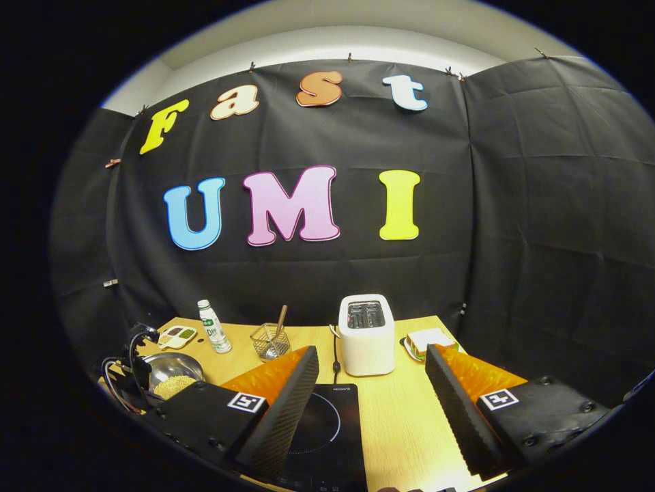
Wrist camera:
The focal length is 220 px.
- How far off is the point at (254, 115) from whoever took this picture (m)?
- 0.801 m
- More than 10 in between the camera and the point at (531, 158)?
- yes
